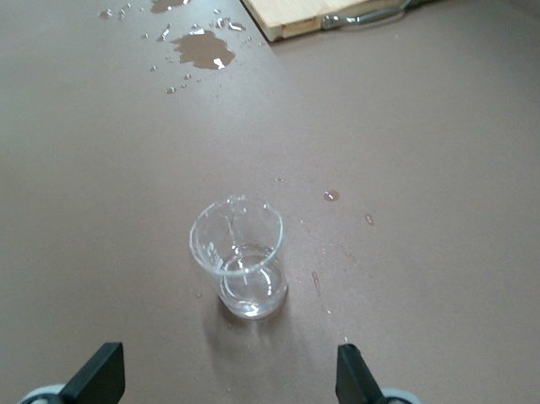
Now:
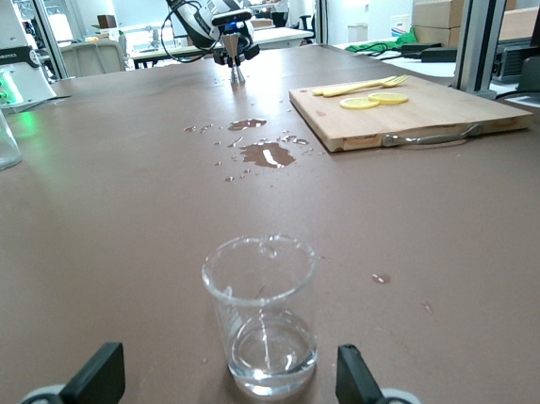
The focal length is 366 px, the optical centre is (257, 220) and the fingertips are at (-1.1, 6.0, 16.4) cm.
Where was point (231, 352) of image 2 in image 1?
[220, 288]
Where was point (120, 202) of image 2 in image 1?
[61, 134]
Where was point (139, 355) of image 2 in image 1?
[143, 299]
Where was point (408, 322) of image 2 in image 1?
[355, 235]
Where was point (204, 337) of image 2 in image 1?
[193, 275]
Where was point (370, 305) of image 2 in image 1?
[324, 223]
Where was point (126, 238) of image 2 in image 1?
[86, 181]
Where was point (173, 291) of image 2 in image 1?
[153, 234]
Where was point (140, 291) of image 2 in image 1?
[122, 238]
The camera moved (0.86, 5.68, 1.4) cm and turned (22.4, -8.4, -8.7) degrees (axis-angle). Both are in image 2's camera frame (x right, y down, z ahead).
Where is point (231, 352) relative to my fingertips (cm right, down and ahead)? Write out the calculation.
Match in image 1: (220, 288)
Lens distortion: small
With the camera's turn undone = (220, 288) rotated by (-22.4, 8.4, 8.7) degrees = (249, 452)
Disparity in y = 452 - 352 = 100 px
Pixels from centre = 452 - 220 = 232 px
Depth = (focal length × move down - pixels from centre × move ahead) / disparity = (366 × 5.68 - 232 × 1.4) / 100 = (2078.88 - 324.8) / 100 = 1754.08 / 100 = 17.5 cm
Right of the camera = (x - centre x) × depth / focal length = (231 - 257) × 17.5 / 366 = -1.2 cm
Down from the camera = (y - centre y) × depth / focal length = (352 - 220) × 17.5 / 366 = 6.3 cm
Offset = (right, down, depth) - fingertips = (-1.2, 6.3, 17.5) - (-1.1, 6.0, 16.4) = (-0.1, 0.3, 1.1) cm
Between the fingers? maybe
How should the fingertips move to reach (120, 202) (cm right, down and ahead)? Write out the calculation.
Match in image 1: (61, 134)
Lens distortion: small
With the camera's turn undone = (61, 134) rotated by (-22.4, 8.4, 8.7) degrees = (133, 257)
Disparity in y = 257 - 202 = 55 px
Pixels from centre = 257 - 220 = 37 px
Depth = (focal length × move down - pixels from centre × move ahead) / disparity = (366 × 5.68 - 37 × 1.4) / 55 = (2078.88 - 51.8) / 55 = 2027.08 / 55 = 36.9 cm
Right of the camera ≈ -14.0 cm
Down from the camera ≈ -1.8 cm
Offset = (right, down, depth) - fingertips = (-14.0, -1.8, 36.9) - (-1.1, 6.0, 16.4) = (-12.9, -7.8, 20.5) cm
Between the fingers? no
